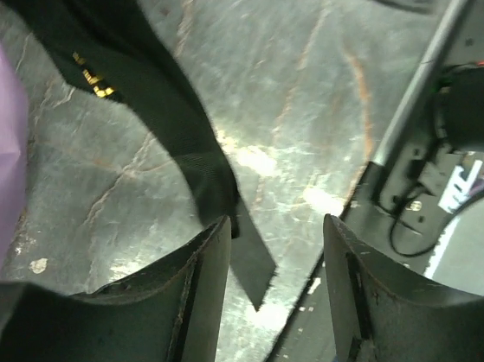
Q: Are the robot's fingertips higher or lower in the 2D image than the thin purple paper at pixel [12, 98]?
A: Lower.
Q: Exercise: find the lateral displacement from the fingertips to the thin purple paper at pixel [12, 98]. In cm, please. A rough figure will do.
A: Left 8 centimetres.
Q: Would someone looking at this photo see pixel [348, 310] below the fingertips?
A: Yes.
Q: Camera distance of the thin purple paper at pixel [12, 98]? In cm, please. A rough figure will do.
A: 10 centimetres.
